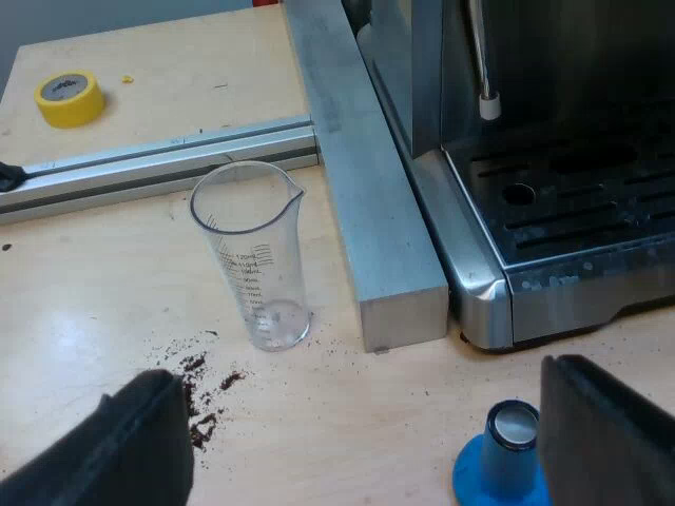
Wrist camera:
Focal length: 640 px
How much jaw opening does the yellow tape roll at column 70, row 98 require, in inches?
around 2.2 inches
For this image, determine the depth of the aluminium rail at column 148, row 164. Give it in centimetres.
around 48.4 centimetres
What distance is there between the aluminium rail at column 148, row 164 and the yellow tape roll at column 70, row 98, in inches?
around 5.7 inches
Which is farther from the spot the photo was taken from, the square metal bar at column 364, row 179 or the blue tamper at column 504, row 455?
the square metal bar
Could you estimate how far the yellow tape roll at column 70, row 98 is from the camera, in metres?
around 0.567 metres
